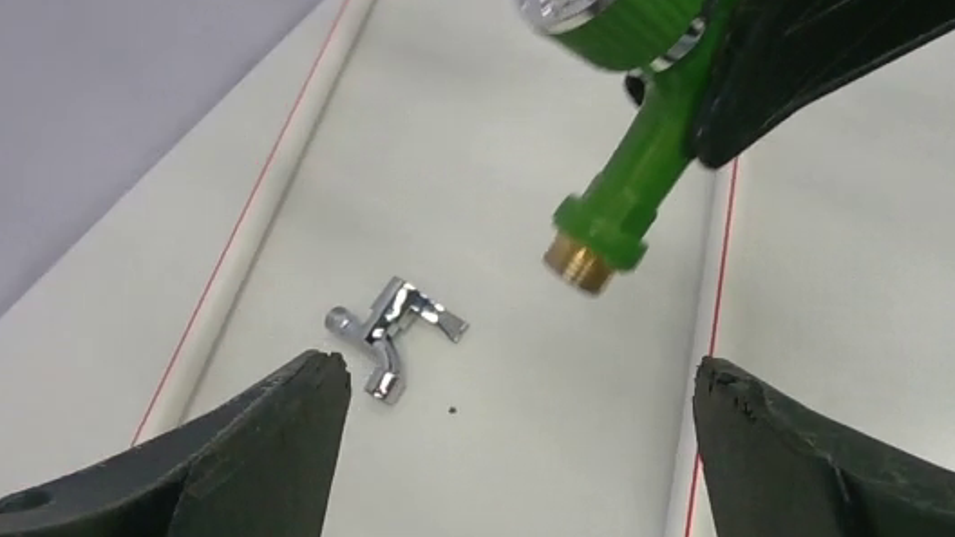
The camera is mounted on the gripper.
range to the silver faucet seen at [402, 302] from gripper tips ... 35.7 cm
